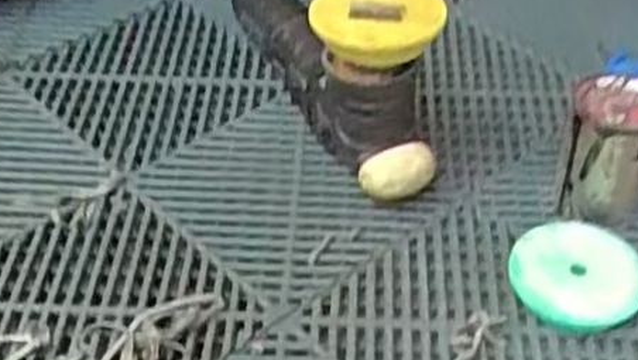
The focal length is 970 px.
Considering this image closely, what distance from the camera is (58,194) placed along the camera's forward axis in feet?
2.598

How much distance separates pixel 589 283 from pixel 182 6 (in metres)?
0.562

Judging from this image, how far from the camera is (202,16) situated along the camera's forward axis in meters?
1.016

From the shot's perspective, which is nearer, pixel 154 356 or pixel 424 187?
pixel 154 356

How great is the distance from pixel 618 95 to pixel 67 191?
0.443 m

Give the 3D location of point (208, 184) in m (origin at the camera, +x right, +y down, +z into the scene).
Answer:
(-0.093, 0.004, 0.823)

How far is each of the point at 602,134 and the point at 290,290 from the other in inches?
10.06

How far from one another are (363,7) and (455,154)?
172mm

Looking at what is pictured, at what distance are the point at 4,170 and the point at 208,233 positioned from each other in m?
0.182

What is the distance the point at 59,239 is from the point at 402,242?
262 millimetres

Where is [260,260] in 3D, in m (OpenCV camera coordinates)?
(-0.044, 0.061, 0.738)

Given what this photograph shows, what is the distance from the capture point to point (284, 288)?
711mm

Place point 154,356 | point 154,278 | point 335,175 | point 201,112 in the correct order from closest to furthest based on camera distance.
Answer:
point 154,356 < point 154,278 < point 335,175 < point 201,112

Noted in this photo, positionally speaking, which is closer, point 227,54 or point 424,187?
point 424,187

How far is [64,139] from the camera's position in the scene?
0.837 metres

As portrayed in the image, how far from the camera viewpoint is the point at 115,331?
0.672 meters

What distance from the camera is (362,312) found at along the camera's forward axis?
0.697m

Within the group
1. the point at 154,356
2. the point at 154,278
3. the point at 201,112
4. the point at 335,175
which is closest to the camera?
the point at 154,356

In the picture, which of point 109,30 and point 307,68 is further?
point 109,30

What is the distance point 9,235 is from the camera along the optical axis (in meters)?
0.760

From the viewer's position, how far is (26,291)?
2.343 ft

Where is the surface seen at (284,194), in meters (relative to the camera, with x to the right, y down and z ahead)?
(-0.028, 0.012, 0.795)

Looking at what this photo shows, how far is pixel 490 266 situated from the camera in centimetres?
74.2
